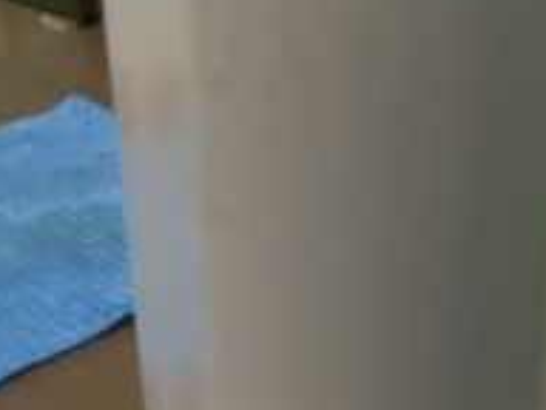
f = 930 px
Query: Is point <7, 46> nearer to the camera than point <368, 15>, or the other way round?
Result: Point <368, 15>
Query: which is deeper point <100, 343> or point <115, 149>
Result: Point <115, 149>
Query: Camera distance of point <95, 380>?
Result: 399 millimeters
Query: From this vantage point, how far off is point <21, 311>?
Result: 450 millimeters
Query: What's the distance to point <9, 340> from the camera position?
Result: 428 millimeters
